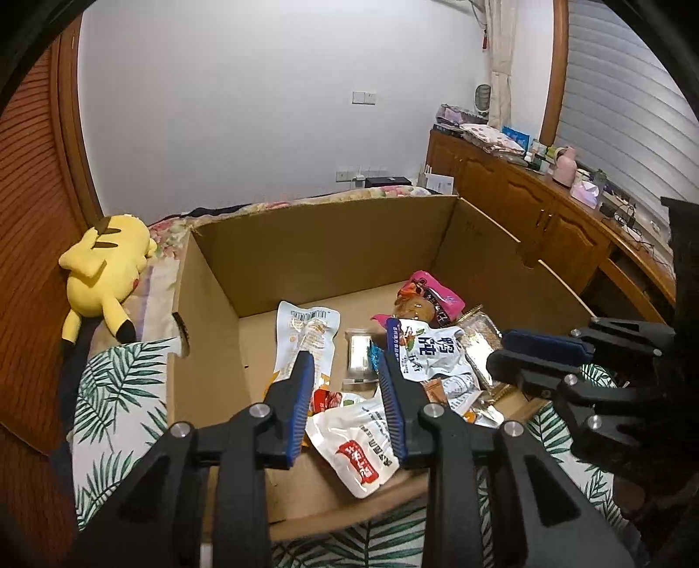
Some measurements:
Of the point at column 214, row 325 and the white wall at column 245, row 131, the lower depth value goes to the point at column 214, row 325.
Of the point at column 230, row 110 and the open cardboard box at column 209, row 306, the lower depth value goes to the open cardboard box at column 209, row 306.
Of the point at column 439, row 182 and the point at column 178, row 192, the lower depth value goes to the point at column 178, row 192.
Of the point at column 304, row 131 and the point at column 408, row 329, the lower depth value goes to the point at column 408, row 329.
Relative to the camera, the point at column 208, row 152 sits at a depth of 4.6 feet.
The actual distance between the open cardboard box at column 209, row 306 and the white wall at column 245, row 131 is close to 5.5 feet.
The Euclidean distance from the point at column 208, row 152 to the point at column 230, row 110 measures 1.0 feet.
